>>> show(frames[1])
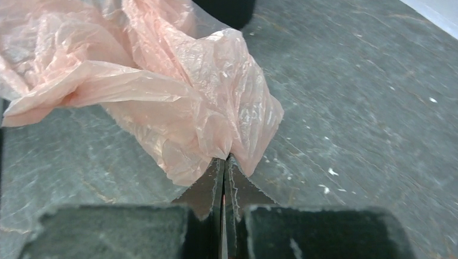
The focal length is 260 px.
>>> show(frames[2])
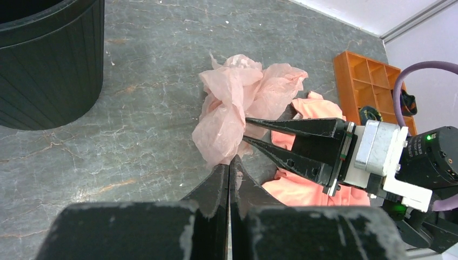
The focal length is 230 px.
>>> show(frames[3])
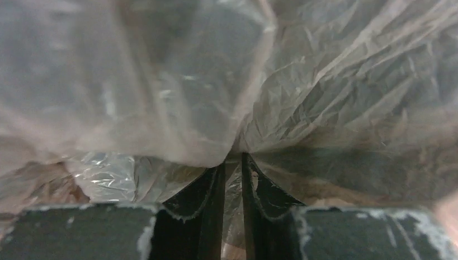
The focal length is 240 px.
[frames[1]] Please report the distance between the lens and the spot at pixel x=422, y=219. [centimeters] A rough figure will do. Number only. 27
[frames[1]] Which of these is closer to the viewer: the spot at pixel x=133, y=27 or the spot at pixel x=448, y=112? spot at pixel x=133, y=27
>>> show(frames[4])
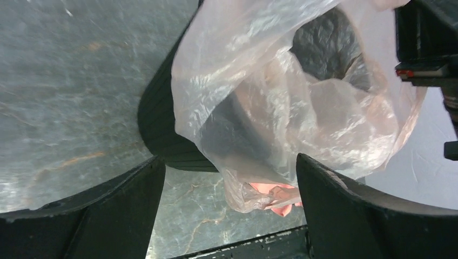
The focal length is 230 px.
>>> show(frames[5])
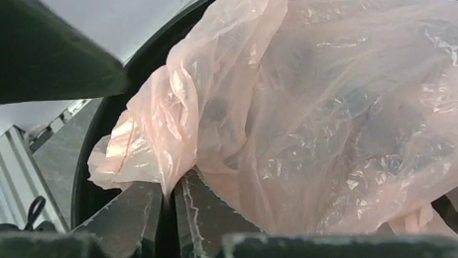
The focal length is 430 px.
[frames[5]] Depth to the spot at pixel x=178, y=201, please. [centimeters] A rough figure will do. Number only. 10
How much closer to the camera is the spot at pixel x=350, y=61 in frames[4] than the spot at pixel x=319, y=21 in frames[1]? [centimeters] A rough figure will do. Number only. 17
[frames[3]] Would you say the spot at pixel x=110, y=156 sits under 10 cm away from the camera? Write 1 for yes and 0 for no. 0
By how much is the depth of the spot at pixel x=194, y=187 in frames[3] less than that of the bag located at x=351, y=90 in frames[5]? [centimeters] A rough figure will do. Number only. 7
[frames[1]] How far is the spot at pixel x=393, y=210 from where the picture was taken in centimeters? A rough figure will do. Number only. 28
